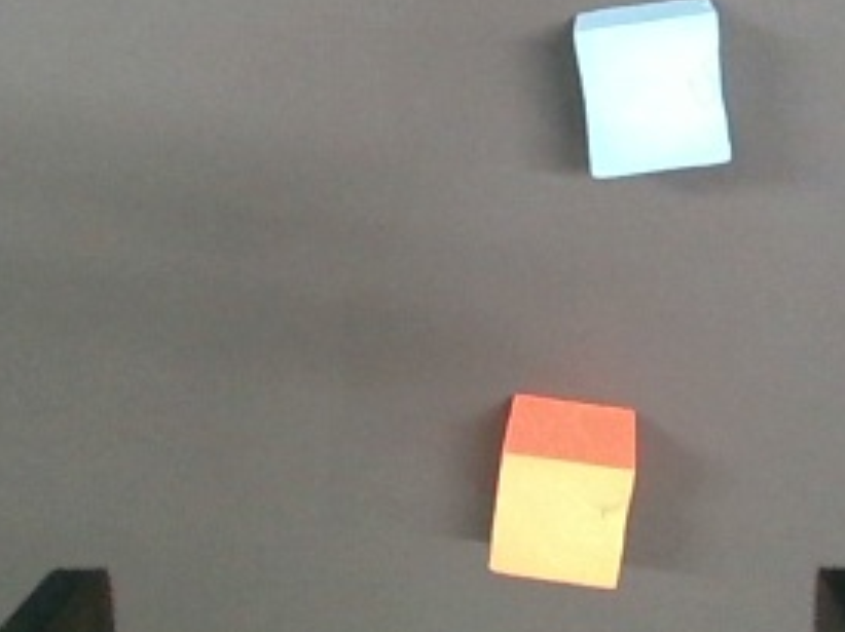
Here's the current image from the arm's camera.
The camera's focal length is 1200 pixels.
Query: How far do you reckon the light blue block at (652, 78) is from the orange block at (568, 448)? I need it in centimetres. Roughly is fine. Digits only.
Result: 18
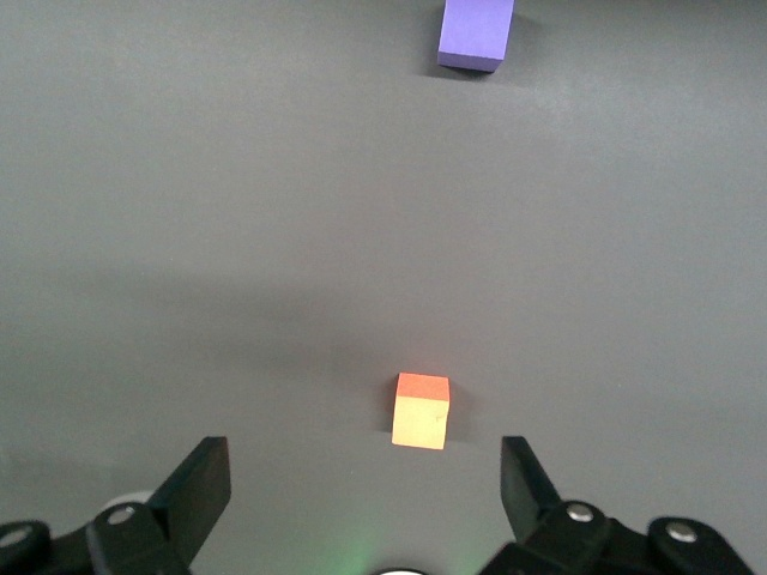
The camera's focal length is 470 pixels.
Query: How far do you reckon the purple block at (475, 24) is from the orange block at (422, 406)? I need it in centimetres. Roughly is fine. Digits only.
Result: 39
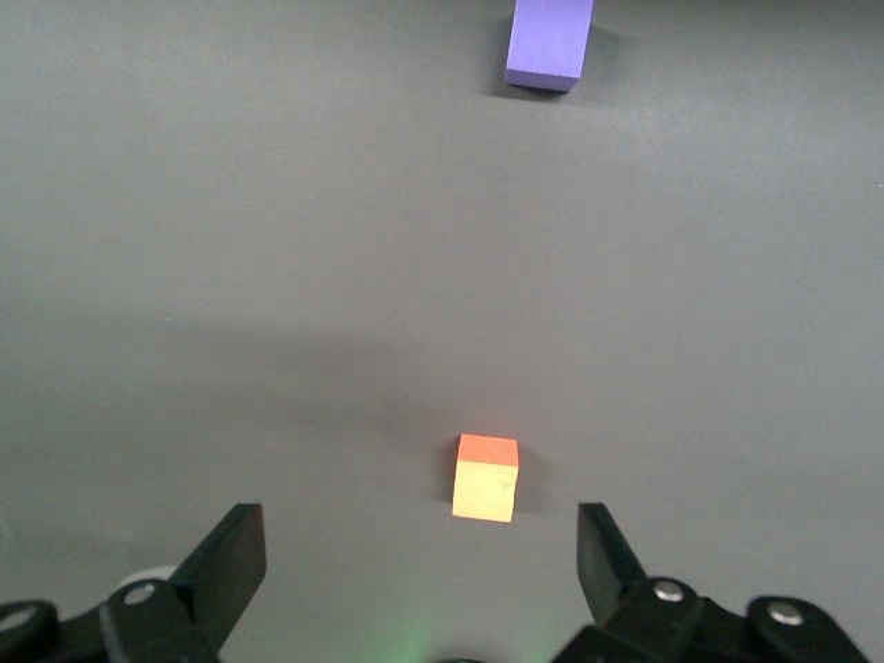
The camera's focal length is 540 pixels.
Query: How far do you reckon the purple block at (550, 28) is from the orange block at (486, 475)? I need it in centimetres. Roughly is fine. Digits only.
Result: 40
